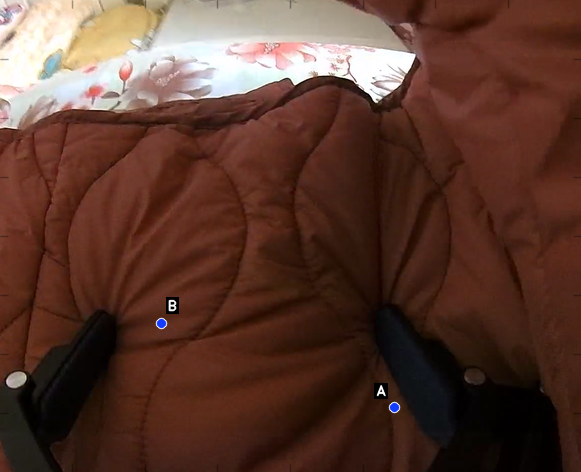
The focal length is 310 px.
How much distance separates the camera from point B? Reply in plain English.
The range from the camera to point B is 9.0 centimetres.
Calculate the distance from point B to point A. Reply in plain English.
Point A lies at a distance from point B of about 7.9 centimetres.
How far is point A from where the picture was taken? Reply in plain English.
Relative to the camera, point A sits at a depth of 8.3 centimetres.
